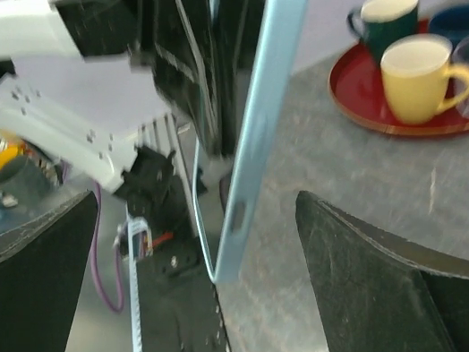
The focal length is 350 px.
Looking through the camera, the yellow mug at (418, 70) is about 18.0 in away.
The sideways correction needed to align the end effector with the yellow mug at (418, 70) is 11.4 in right.
